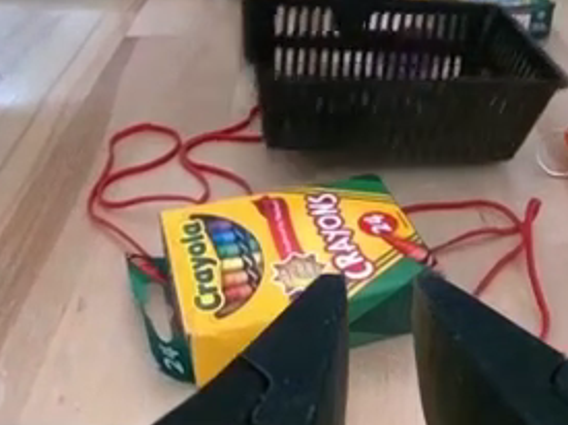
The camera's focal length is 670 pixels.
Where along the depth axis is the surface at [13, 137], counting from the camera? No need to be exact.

39 cm

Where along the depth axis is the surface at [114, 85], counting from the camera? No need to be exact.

44 cm

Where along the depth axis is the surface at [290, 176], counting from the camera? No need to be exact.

35 cm

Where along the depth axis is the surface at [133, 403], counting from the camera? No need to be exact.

24 cm

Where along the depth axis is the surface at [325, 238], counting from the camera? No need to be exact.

26 cm

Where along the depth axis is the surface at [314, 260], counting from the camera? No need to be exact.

25 cm

